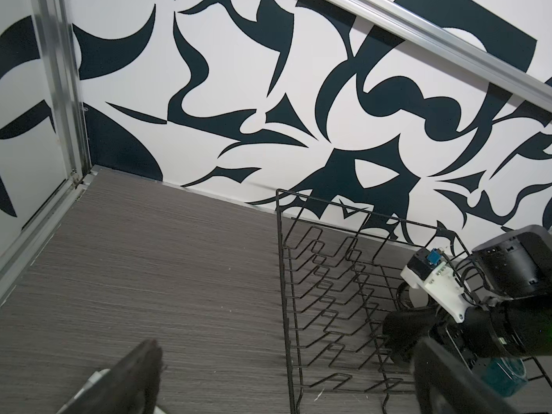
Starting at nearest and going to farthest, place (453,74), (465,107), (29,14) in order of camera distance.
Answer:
(29,14) < (453,74) < (465,107)

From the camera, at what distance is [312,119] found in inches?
20.06

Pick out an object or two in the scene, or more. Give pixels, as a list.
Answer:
- black wire dish rack (286,307)

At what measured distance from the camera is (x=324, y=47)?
0.431 metres

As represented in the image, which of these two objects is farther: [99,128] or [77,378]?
[99,128]

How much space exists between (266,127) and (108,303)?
0.377 m

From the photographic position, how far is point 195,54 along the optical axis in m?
0.433

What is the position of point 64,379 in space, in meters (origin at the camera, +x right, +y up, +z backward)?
(-0.244, -0.186, -0.311)

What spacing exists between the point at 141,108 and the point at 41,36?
0.490ft

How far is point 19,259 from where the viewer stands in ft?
1.355

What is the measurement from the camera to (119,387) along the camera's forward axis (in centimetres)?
8.0

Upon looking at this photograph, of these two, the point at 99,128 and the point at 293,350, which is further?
the point at 99,128

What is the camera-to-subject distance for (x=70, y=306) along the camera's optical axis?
359mm

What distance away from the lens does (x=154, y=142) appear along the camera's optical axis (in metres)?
0.532

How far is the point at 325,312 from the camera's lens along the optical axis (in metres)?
0.482

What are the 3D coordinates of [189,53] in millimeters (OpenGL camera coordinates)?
(-141, 235, -432)

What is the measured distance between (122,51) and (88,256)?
0.308 m

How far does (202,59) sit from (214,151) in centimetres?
16.5
